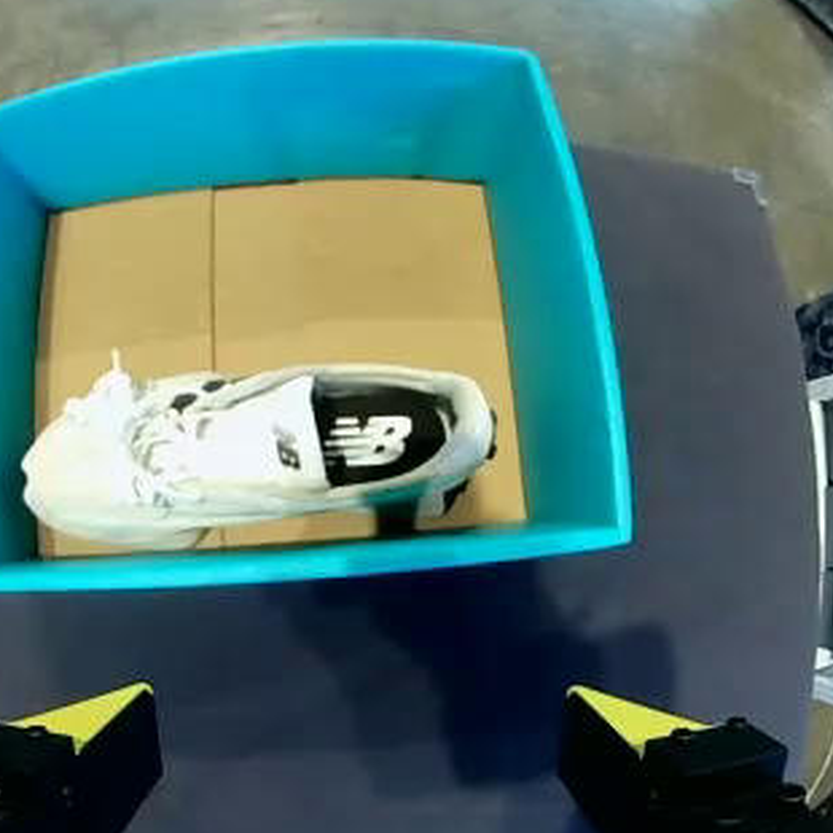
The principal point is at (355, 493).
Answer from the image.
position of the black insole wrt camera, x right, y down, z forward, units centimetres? (1.2, -3.4, 33.5)
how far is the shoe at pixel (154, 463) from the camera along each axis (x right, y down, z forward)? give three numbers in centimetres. (-11.1, -1.5, 28.7)
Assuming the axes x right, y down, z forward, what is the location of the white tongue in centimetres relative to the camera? (-4.9, -2.4, 27.2)
